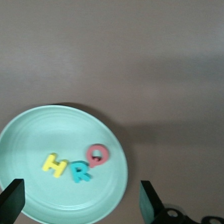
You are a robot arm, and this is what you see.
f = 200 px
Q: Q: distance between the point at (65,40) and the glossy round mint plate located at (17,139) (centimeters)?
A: ~16.4 centimeters
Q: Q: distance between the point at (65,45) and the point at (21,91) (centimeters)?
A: ~9.5 centimeters
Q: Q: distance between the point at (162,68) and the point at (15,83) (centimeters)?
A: ~21.2 centimeters
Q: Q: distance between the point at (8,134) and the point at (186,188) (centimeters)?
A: ~28.3 centimeters
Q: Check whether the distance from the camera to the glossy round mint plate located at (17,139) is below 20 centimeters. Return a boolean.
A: false
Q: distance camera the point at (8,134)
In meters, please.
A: ~0.274 meters
